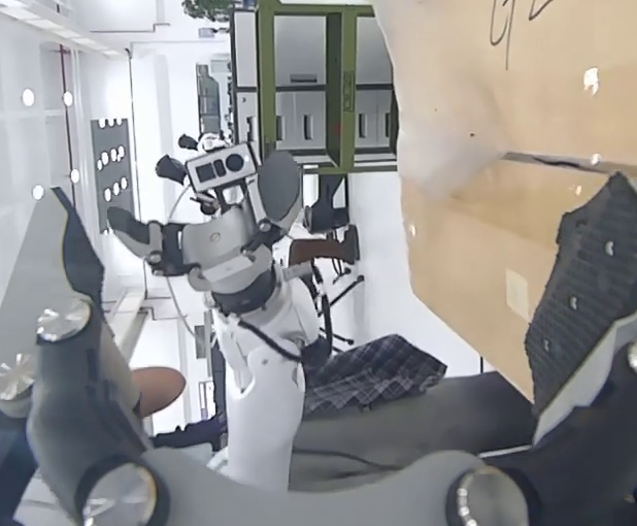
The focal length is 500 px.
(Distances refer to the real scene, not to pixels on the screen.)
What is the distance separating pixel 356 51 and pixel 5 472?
1863 millimetres

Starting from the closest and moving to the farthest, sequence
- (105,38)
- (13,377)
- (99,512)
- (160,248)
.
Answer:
(99,512)
(13,377)
(160,248)
(105,38)

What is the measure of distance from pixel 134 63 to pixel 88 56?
2.735 feet

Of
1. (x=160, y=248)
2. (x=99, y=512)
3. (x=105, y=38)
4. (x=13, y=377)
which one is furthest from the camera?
(x=105, y=38)

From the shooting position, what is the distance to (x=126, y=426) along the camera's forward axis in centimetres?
7.8

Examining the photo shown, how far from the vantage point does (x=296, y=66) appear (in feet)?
6.43

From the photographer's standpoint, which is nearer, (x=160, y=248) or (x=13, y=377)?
(x=13, y=377)

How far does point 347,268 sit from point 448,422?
2988mm

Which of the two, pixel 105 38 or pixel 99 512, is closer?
pixel 99 512

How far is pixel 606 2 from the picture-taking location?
0.14 m

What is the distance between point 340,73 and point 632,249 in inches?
73.94

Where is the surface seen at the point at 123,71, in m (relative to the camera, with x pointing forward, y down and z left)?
(6.125, -2.464, 2.615)

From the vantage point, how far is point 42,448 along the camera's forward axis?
0.07 meters

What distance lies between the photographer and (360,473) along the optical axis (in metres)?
0.88

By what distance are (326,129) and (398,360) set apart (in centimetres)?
139.4

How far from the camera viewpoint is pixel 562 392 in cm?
7.7

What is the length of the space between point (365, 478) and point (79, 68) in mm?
6929

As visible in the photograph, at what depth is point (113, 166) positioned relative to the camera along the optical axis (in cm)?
648.2

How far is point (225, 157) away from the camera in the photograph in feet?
1.50

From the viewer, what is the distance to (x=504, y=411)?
92.1 centimetres

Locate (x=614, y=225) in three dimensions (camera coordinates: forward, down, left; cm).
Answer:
(8.3, -0.6, -5.1)

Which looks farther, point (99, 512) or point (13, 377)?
point (13, 377)

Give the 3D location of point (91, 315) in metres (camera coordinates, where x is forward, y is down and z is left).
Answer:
(0.089, 0.009, 0.040)
